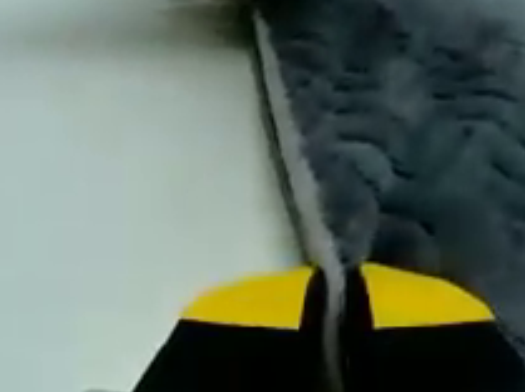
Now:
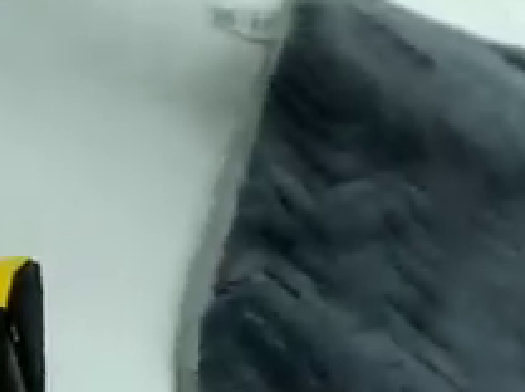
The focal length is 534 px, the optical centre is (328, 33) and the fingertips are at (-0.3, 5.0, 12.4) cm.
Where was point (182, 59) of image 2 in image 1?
[152, 50]
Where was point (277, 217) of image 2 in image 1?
[364, 175]
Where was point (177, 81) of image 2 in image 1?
[161, 74]
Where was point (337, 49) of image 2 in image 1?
out of view
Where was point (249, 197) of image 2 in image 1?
[322, 162]
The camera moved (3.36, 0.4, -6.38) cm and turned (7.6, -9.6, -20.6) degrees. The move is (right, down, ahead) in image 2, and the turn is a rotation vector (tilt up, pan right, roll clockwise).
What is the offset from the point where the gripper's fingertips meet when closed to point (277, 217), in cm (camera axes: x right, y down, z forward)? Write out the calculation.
In image 1: (364, 175)
Lens distortion: small
With the camera's turn undone = (364, 175) rotated by (-7.6, 9.6, 20.6) degrees = (388, 276)
Parallax in x = 388 − 277 = 111 px
Pixels from centre = 388 − 328 = 60 px
Depth = (focal length × move right − pixels from centre × move ahead) / parallax = (534 × 3.36 − 60 × (-6.38)) / 111 = (1794.24 − (-382.8)) / 111 = 2177.04 / 111 = 19.6 cm
Right of the camera ≈ -1.9 cm
Down from the camera ≈ 7.0 cm
From the fingertips = (right, down, depth) − fingertips = (-1.9, 7.0, 19.6) − (-0.3, 5.0, 12.4) = (-1.6, 2.0, 7.2) cm
Is that point where the fingertips would close? no
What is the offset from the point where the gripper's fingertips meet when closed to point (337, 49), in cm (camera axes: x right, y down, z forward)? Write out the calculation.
In image 1: out of view, so can't triangulate
Depth ≈ 33.4 cm
Right of the camera = (x − centre x) × depth / focal length = (337 − 328) × 33.4 / 534 = 0.6 cm
Down from the camera = (y − centre y) × depth / focal length = (49 − 33) × 33.4 / 534 = 1.0 cm
From the fingertips = (right, down, depth) − fingertips = (0.6, 1.0, 33.4) − (-0.3, 5.0, 12.4) = (0.9, -4.0, 21.0) cm
Is that point where the fingertips would close? no
